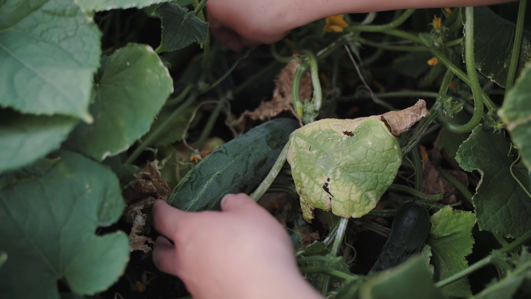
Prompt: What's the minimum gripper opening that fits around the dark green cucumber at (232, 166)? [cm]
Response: Best guess: 6cm.

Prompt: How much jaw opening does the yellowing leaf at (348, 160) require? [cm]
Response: Probably around 10cm.

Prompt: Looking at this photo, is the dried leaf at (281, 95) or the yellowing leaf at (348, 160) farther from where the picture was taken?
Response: Looks like the dried leaf.

